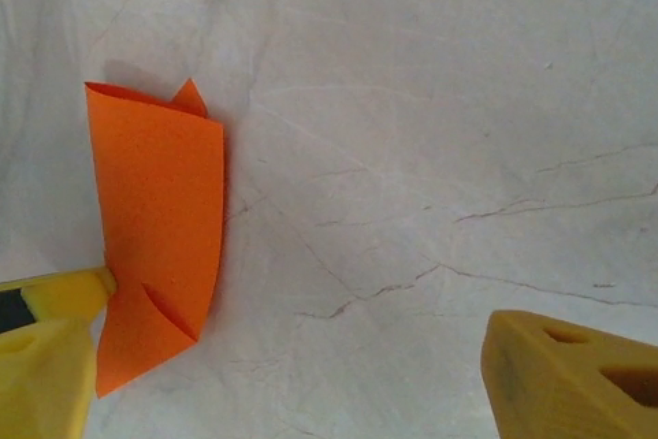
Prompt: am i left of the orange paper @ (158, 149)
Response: No.

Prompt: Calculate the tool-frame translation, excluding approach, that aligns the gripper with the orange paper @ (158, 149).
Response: Left 5.6 cm, then down 3.7 cm.

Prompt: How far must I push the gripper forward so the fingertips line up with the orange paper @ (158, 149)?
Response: ~14.6 cm.

